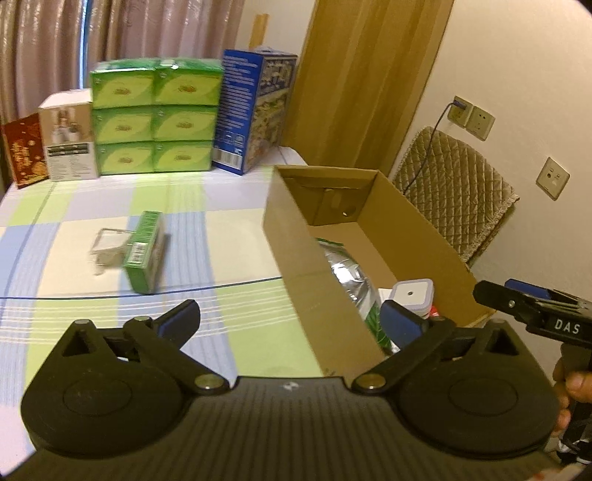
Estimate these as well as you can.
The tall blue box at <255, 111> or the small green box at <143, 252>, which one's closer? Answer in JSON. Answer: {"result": "small green box"}
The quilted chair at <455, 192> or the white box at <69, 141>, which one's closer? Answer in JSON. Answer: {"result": "white box"}
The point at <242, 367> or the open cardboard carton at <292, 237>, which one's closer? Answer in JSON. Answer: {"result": "point at <242, 367>"}
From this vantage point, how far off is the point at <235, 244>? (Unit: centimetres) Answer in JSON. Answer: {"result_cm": 45.1}
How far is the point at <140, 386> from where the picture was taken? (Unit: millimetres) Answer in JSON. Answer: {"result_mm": 52}
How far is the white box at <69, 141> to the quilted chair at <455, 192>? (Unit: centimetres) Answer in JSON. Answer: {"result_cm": 100.2}
